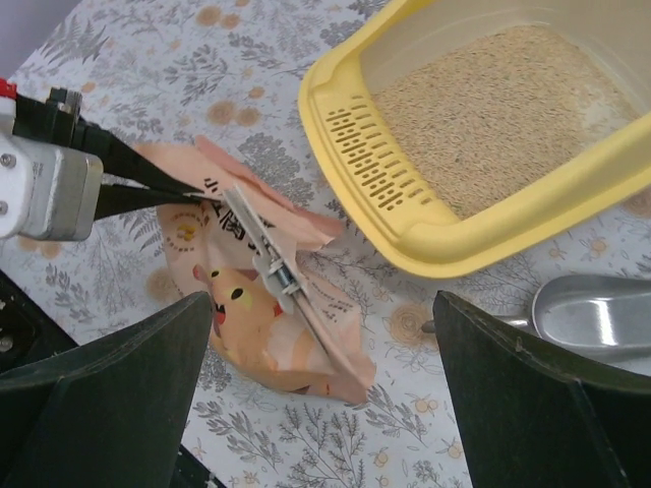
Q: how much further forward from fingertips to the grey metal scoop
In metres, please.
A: 0.11 m
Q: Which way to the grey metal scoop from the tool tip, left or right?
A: right
